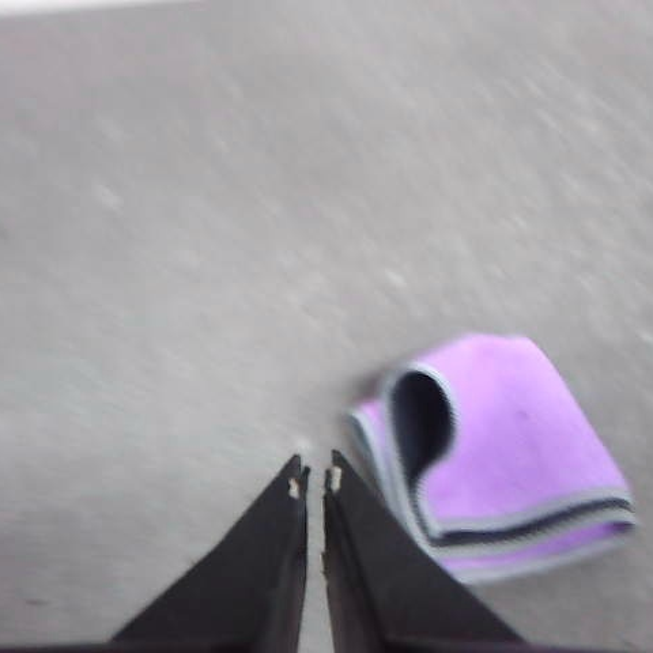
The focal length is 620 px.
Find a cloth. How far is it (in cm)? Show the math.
Location: (493, 468)
Endpoints: (423, 354), (551, 566)
Span in the image = √((551 - 423)² + (566 - 354)²) = 248 px
True span ≈ 12.5 cm
Distance from the camera = focal length × true span / span in the image = 620 × 12.5 / 248 = 31.2 cm
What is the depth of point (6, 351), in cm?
37.0
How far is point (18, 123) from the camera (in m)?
0.496
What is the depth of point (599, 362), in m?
0.412
